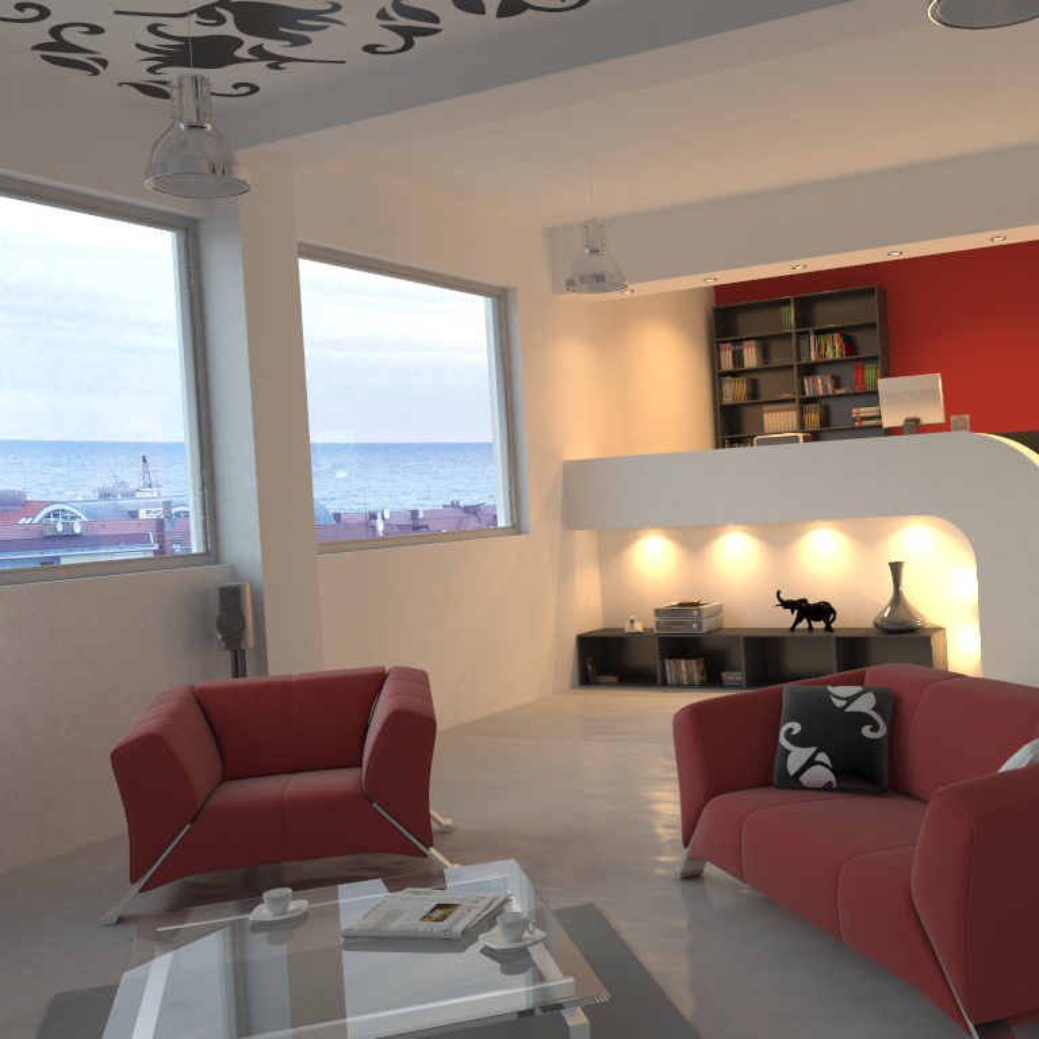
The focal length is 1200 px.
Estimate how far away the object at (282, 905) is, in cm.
342.0
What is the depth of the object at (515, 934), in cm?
311.0
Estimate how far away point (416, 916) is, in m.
3.301
